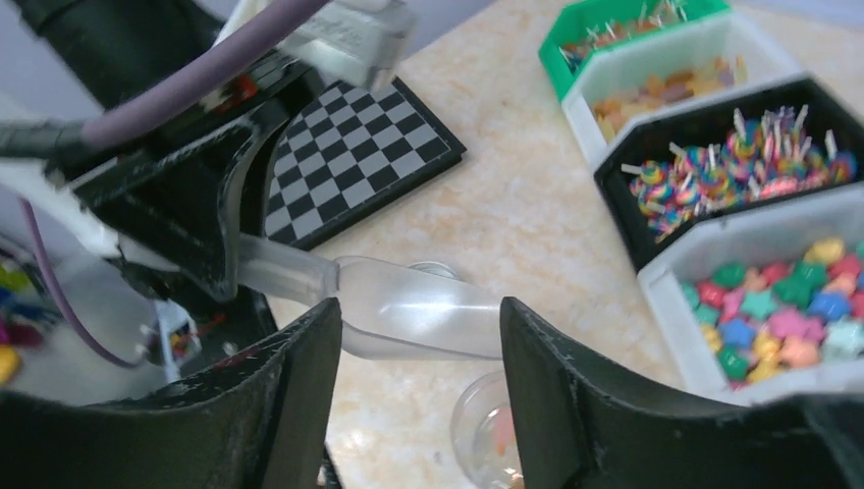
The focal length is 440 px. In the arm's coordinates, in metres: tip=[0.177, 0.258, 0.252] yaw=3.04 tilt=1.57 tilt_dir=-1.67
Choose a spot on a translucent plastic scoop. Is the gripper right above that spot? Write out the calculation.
Translucent plastic scoop: pixel (418, 315)
Spot straight below the gripper: (524, 474)
Offset right in the picture ≈ -0.025 m
Offset up in the picture ≈ 0.041 m
Picture right, in the arm's axes = (cos(yaw), sin(yaw)) = (cos(3.04), sin(3.04)) = (-0.995, 0.101)
Picture up, in the arm's axes = (-sin(yaw), cos(yaw)) = (-0.101, -0.995)
Move = offset right × picture right + offset up × picture up = -0.025 × (-0.995, 0.101) + 0.041 × (-0.101, -0.995) = (0.021, -0.043) m
Goal = tip + move = (0.177, 0.258) + (0.021, -0.043) = (0.198, 0.215) m
Distance to move = √(0.021² + (-0.043)²) = 0.048 m
Lined up (within 0.02 m)? 0.048 ≥ 0.02, so no
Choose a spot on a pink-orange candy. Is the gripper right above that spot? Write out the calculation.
Pink-orange candy: pixel (799, 351)
Spot straight below the gripper: (524, 474)
Offset right in the picture ≈ 0.197 m
Offset up in the picture ≈ 0.053 m
Picture right, in the arm's axes = (cos(yaw), sin(yaw)) = (cos(3.04), sin(3.04)) = (-0.995, 0.101)
Picture up, in the arm's axes = (-sin(yaw), cos(yaw)) = (-0.101, -0.995)
Move = offset right × picture right + offset up × picture up = 0.197 × (-0.995, 0.101) + 0.053 × (-0.101, -0.995) = (-0.201, -0.033) m
Goal = tip + move = (0.177, 0.258) + (-0.201, -0.033) = (-0.024, 0.225) m
Distance to move = √((-0.201)² + (-0.033)²) = 0.204 m
Lined up (within 0.02 m)? 0.204 ≥ 0.02, so no
